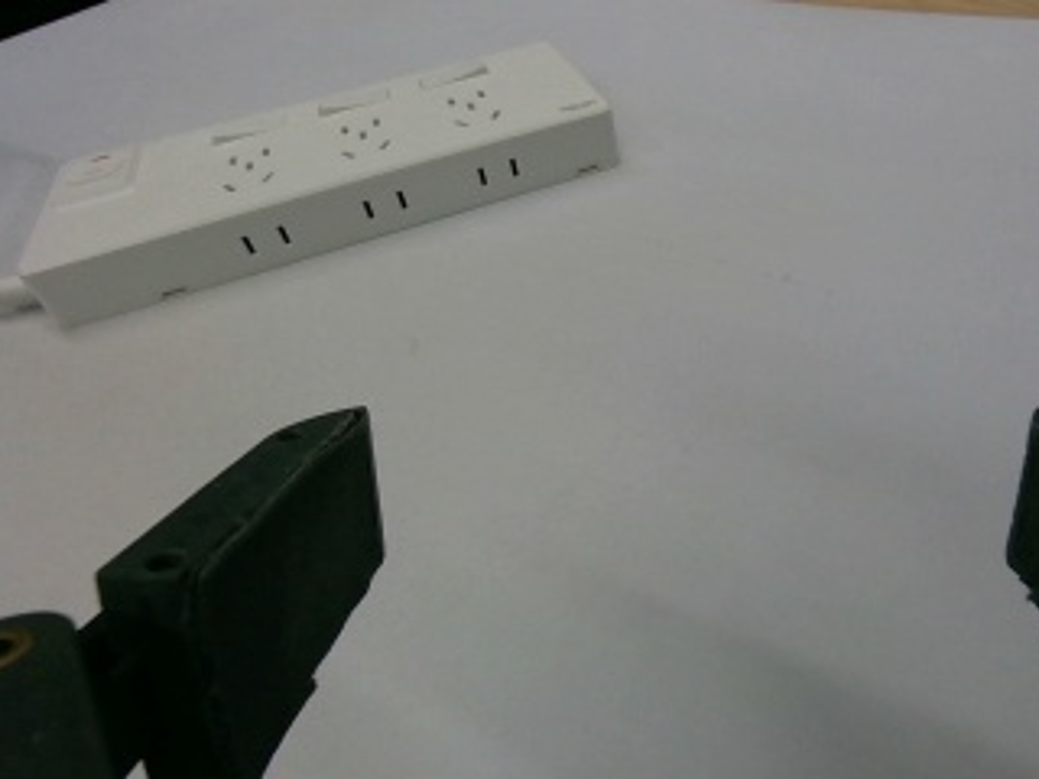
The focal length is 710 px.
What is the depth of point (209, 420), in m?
0.206
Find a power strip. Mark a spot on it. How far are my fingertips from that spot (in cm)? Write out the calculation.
Where the fingertips would meet: pixel (684, 430), depth ≈ 11.2 cm
Power strip: pixel (202, 206), depth ≈ 24.9 cm
Ahead = object depth - fingertip depth = 24.9 - 11.2 = 13.7 cm
Right of the fingertips ≈ -16.0 cm
Down from the fingertips ≈ -7.1 cm
Total distance = √(ahead² + right² + down²) = √(13.7² + (-16.0)² + (-7.1)²) = 22.2 cm
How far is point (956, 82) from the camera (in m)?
0.305
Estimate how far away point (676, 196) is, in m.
0.264
